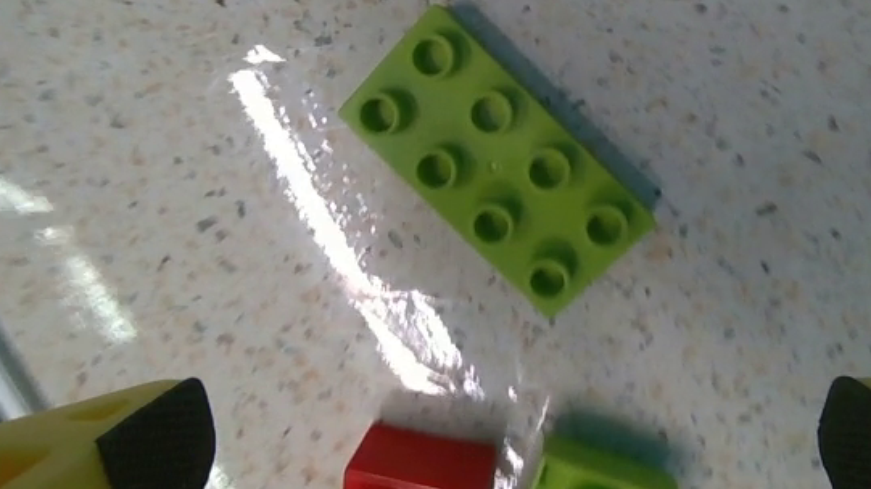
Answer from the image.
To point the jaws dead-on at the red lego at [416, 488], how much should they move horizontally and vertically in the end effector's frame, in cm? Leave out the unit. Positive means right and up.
[-2.1, -4.8]
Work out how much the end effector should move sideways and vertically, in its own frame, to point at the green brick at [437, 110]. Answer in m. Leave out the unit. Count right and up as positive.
[-0.016, 0.028]
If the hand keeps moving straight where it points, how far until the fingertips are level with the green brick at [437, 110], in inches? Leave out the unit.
2.1
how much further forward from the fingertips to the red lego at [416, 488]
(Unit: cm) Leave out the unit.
2.4
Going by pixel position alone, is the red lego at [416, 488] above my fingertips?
no
